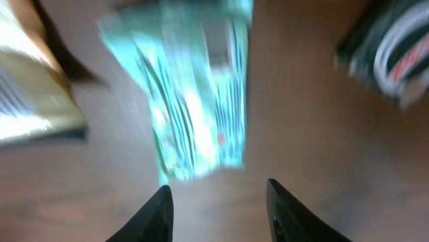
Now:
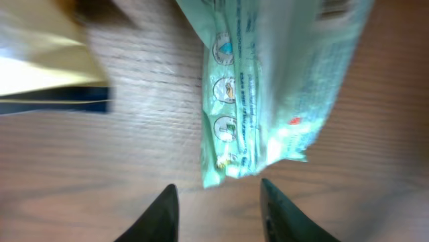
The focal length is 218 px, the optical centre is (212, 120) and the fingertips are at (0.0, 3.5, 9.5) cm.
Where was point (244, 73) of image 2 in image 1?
[172, 109]
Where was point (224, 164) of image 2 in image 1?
[171, 171]
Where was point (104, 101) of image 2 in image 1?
[83, 130]
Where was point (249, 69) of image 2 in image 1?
[174, 103]
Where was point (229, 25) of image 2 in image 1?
[157, 76]
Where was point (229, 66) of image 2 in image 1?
[162, 102]
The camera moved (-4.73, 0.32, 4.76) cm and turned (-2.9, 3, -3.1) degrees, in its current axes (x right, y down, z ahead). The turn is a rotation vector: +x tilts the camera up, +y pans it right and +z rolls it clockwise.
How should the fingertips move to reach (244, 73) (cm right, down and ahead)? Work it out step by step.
Same point in image 1: (172, 109)
Lens distortion: small
Without the rotation = (172, 109) rotated by (2.9, -3, 3.1) degrees = (161, 95)
Disparity in x = 161 - 244 = -83 px
Pixels from centre = 161 - 212 = -51 px
Depth = (focal length · move right - pixels from centre · move ahead) / disparity = (218 · (-4.73) - (-51) · 4.76) / (-83) = (-1031.14 - (-242.76)) / (-83) = -788.38 / (-83) = 9.5 cm
Right of the camera = (x - centre x) · depth / focal length = (244 - 212) · 9.5 / 218 = 1.4 cm
Down from the camera = (y - centre y) · depth / focal length = (73 - 120) · 9.5 / 218 = -2.0 cm
From the fingertips = (right, down, depth) - fingertips = (1.4, -2.0, 9.5) - (0.0, 3.5, 9.5) = (1.4, -5.5, 0.0) cm
Between the fingers? no
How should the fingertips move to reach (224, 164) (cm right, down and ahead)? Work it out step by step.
Same point in image 1: (171, 171)
Lens distortion: small
Without the rotation = (171, 171) rotated by (2.9, -3, 3.1) degrees = (157, 157)
Disparity in x = 157 - 224 = -67 px
Pixels from centre = 157 - 212 = -55 px
Depth = (focal length · move right - pixels from centre · move ahead) / disparity = (218 · (-4.73) - (-55) · 4.76) / (-67) = (-1031.14 - (-261.8)) / (-67) = -769.34 / (-67) = 11.5 cm
Right of the camera = (x - centre x) · depth / focal length = (224 - 212) · 11.5 / 218 = 0.6 cm
Down from the camera = (y - centre y) · depth / focal length = (164 - 120) · 11.5 / 218 = 2.3 cm
From the fingertips = (right, down, depth) - fingertips = (0.6, 2.3, 11.5) - (0.0, 3.5, 9.5) = (0.6, -1.2, 2.0) cm
Between the fingers? no
